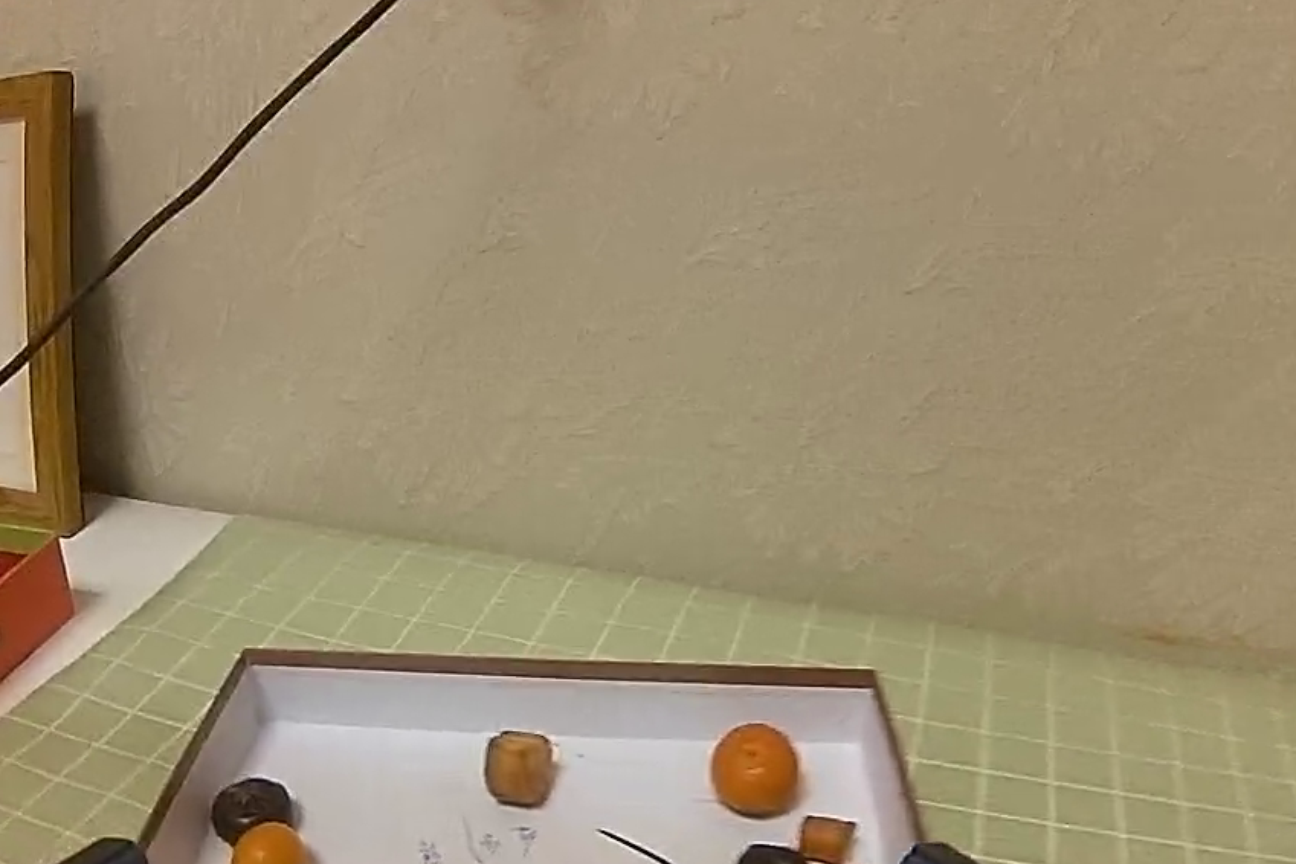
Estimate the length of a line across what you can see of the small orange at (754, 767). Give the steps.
Real size ≈ 4.4 cm
Endpoints: (754, 722), (754, 817)
Apparent size = 817 - 722 = 95 px
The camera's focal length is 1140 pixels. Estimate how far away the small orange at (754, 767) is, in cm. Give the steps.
Distance = focal length * real size / apparent size = 1140 * 4.4 / 95 = 52.8 cm
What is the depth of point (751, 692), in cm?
56.2
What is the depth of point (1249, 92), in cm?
48.9
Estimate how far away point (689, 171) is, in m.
0.628
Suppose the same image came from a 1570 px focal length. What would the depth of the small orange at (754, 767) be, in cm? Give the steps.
Distance = focal length * real size / apparent size = 1570 * 4.4 / 95 = 72.7 cm
